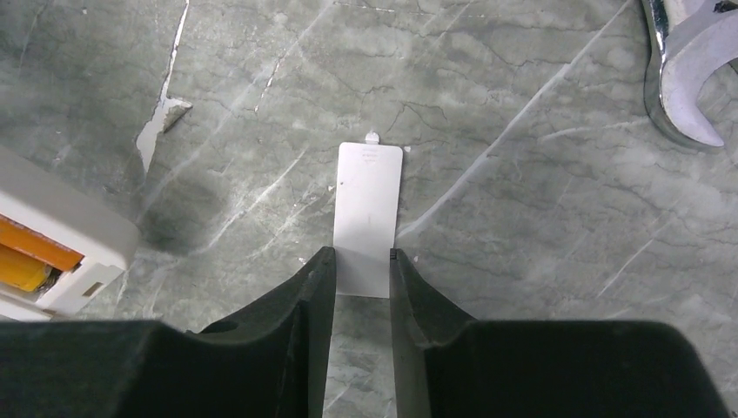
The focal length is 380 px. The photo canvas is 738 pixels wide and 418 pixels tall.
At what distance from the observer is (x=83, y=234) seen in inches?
4.08

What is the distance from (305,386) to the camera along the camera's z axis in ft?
0.242

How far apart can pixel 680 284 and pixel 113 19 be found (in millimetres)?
243

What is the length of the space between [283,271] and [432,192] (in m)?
0.068

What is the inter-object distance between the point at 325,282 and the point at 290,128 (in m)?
0.064

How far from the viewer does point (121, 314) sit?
0.161 m

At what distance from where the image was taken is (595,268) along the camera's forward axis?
0.154 meters

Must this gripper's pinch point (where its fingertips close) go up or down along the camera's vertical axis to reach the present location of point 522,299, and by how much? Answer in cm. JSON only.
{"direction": "down", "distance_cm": 2.0}

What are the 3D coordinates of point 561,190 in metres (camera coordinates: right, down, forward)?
(0.073, -0.007, 0.147)

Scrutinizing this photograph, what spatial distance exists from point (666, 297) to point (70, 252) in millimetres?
217

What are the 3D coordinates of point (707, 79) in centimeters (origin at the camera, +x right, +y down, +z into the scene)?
(11.9, -4.6, 13.4)

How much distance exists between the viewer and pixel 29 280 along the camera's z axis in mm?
106

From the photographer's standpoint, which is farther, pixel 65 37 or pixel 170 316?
pixel 170 316

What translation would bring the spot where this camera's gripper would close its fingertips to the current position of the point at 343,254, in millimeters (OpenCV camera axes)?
(-7, 0, 3)

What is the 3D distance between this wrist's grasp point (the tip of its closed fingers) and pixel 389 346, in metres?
0.045

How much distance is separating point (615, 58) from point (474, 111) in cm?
5.4

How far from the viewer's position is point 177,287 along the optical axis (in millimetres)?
157

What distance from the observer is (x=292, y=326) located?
74 mm

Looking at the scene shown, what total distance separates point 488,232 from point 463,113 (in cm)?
4.8

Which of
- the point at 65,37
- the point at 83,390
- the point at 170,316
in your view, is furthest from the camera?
the point at 170,316

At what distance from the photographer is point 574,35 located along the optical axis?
0.134m

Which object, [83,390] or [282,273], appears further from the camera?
[282,273]

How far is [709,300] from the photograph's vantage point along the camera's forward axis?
15.7 cm

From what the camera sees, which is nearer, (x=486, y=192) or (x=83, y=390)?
(x=83, y=390)

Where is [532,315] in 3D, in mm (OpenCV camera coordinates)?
(66, 46, 159)

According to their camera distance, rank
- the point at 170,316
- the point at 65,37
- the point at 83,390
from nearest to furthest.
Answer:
the point at 83,390 → the point at 65,37 → the point at 170,316

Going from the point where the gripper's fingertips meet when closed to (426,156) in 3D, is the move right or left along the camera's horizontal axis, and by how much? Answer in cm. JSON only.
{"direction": "right", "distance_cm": 2.5}
